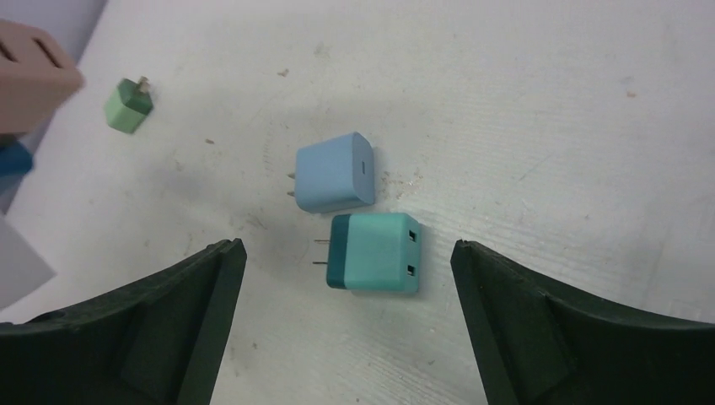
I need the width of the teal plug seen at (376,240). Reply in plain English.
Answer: Width-wise, the teal plug seen at (376,240) comes in at 0.048 metres.
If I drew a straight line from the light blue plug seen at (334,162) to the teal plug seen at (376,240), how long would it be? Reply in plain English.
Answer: A straight line from the light blue plug seen at (334,162) to the teal plug seen at (376,240) would be 0.056 metres long.
